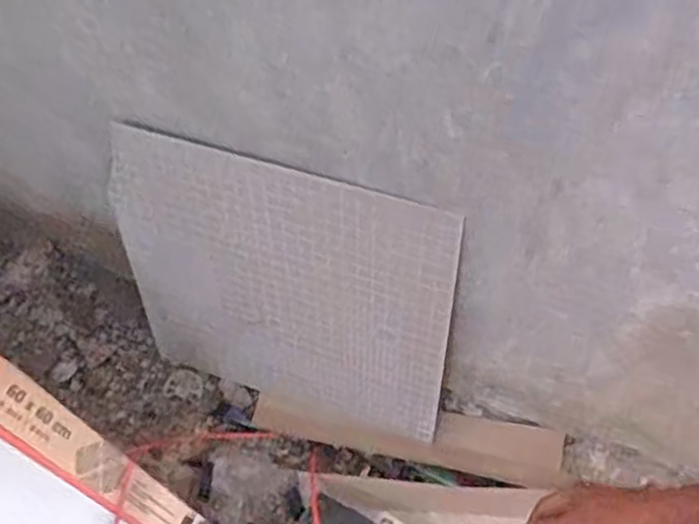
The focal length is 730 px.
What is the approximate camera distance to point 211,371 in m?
1.49

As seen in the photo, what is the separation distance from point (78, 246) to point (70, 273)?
0.11 m

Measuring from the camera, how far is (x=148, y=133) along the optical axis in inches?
43.21

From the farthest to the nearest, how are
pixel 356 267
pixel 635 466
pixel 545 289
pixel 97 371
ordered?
pixel 97 371 > pixel 635 466 > pixel 356 267 > pixel 545 289

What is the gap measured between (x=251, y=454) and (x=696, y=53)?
107.1 cm

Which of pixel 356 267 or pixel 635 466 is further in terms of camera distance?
pixel 635 466

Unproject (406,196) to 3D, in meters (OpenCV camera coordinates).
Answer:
(0.075, -0.086, 0.960)

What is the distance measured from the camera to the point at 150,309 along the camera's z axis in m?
1.43

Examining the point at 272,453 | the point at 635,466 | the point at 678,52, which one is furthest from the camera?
the point at 272,453

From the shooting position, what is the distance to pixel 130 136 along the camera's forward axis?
1.12 m

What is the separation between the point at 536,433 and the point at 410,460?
0.773 ft

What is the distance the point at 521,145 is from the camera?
31.84 inches

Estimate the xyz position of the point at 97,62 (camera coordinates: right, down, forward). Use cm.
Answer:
(-36.3, -28.9, 106.9)

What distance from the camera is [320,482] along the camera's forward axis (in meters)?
1.27

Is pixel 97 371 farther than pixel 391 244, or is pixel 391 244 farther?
pixel 97 371

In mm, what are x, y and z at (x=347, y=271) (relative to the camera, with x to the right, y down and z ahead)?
(-4, 14, 1119)

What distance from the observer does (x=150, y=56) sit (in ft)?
3.34

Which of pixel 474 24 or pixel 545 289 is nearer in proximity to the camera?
pixel 474 24

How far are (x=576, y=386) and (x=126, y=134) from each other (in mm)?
802

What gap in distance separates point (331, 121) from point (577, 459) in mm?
767

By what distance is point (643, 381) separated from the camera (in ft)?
3.47

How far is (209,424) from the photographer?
1.43 m

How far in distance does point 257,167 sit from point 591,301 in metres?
0.50
